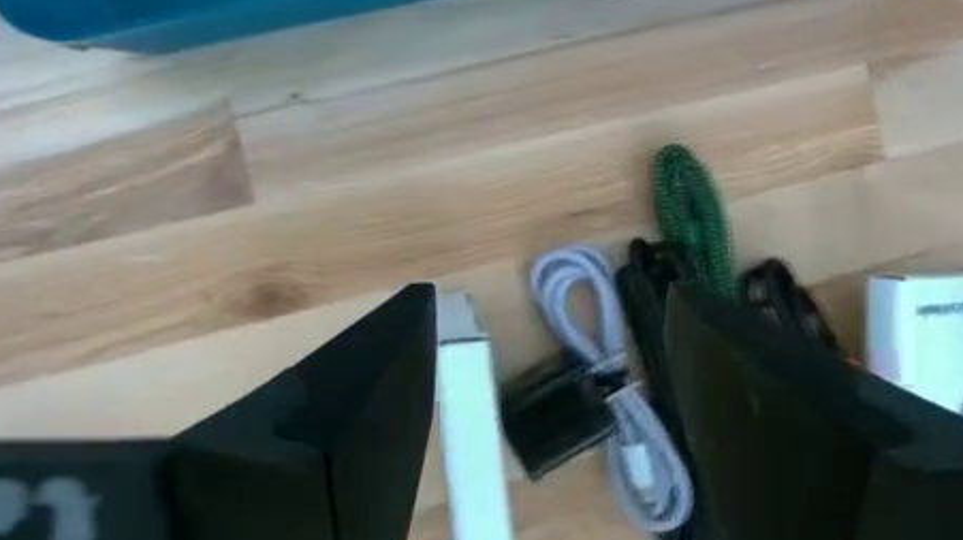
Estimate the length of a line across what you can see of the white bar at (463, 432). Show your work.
Real size ~ 1.5 cm
Edge pixels: (442, 435), (498, 429)
Size in the image = sqrt((498 - 442)**2 + (435 - 429)**2) = 56 px
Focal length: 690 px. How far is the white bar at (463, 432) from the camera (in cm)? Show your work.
Distance from the camera = focal length * real size / size in the image = 690 * 1.5 / 56 = 18.5 cm
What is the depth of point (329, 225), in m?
0.263
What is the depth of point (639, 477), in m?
0.264
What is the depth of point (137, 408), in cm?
25.4
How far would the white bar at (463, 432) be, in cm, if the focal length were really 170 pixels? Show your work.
Distance from the camera = focal length * real size / size in the image = 170 * 1.5 / 56 = 4.6 cm
